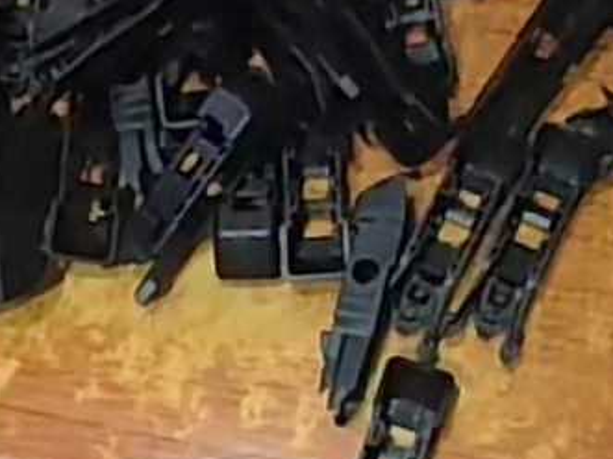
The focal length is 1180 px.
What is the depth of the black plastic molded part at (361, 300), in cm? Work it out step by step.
Edge pixels: (402, 175), (332, 418)
Physical span ≈ 6.9 cm
Span in the image = √((402 - 332)² + (418 - 175)²) = 253 px
Distance from the camera = focal length · physical span / span in the image = 1180 · 6.9 / 253 = 32.2 cm
